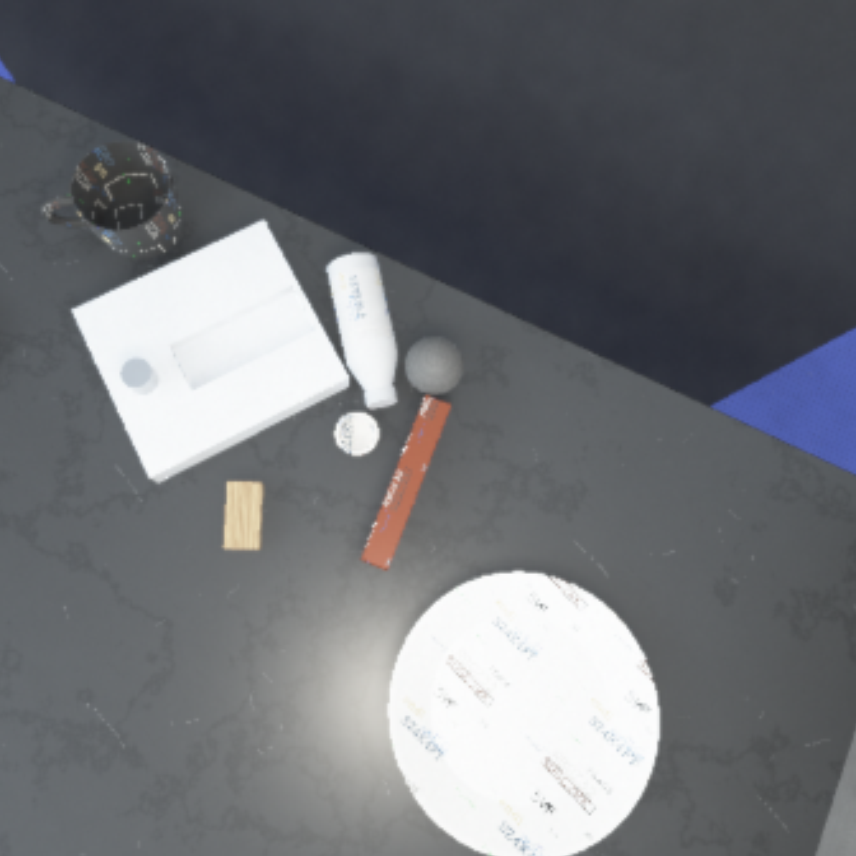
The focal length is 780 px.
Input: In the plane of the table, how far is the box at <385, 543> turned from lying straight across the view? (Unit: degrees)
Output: 69 degrees
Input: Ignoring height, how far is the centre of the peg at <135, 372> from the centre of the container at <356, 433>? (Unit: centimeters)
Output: 20.8 centimeters
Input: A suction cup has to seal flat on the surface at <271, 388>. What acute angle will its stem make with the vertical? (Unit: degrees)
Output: 0 degrees
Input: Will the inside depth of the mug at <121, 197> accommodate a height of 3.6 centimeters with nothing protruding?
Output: Yes
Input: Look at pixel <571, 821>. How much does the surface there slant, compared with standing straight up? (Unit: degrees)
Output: 62 degrees
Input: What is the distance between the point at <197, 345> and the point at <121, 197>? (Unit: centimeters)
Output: 19.0 centimeters
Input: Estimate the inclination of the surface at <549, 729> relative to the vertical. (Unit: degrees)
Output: 90 degrees
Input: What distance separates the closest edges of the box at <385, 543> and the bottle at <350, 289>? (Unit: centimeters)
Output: 2.3 centimeters
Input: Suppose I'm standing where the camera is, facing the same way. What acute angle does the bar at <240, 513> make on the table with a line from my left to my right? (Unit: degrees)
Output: 90 degrees
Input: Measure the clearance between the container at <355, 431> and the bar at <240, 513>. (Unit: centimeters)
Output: 8.1 centimeters
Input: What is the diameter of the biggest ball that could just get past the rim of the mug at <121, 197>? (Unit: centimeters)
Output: 9.3 centimeters
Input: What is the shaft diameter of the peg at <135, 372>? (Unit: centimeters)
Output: 2.9 centimeters
